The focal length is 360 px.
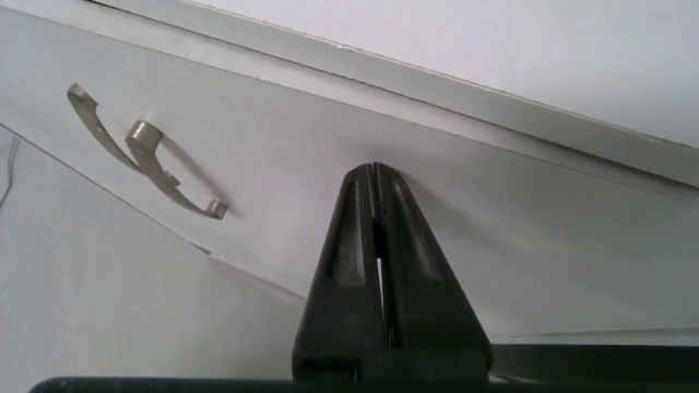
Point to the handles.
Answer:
[147, 158]

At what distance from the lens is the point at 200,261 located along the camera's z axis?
0.88 metres
